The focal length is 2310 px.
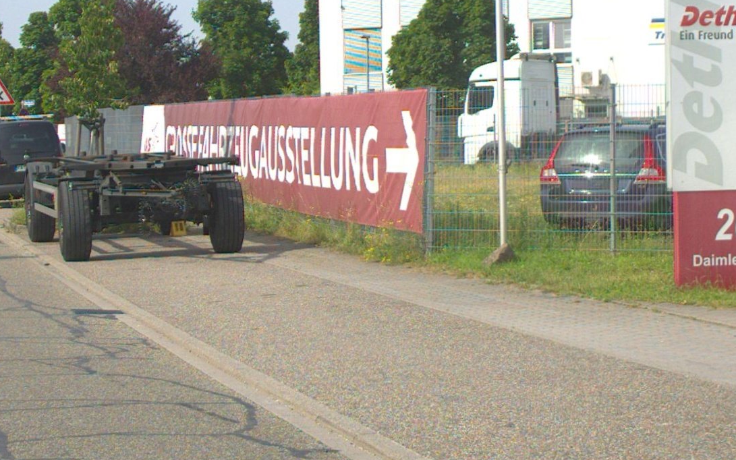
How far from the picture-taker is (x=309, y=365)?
16646 mm

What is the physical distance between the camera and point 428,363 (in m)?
16.3

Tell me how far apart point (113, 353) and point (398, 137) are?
38.2 feet

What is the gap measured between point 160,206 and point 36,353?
43.7 ft

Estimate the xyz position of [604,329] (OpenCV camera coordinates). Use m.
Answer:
(1.85, 0.78, 18.24)

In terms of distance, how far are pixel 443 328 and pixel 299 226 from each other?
52.9 ft

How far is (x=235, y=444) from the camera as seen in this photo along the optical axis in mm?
12512

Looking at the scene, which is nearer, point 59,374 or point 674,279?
point 59,374

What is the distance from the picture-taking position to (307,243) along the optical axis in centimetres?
3207

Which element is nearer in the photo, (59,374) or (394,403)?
(394,403)

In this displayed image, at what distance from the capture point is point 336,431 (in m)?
13.2

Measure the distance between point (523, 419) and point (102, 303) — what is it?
37.2 feet

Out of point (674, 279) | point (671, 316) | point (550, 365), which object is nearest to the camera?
point (550, 365)

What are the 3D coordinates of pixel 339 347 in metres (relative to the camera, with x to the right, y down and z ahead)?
(-0.22, 0.90, 17.83)

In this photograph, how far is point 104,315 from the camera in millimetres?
22129

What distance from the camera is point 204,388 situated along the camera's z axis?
1563 centimetres

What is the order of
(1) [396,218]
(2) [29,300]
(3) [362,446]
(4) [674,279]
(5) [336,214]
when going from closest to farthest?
(3) [362,446] → (4) [674,279] → (2) [29,300] → (1) [396,218] → (5) [336,214]

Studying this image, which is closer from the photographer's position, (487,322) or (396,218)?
(487,322)

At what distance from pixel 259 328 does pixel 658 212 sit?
7.28 meters

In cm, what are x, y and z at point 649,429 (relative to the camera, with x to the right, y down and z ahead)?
(150, 106, 1239)

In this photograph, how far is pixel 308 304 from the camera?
21928 millimetres

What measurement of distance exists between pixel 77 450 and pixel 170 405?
229 cm

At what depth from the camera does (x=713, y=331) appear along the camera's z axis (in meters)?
17.7
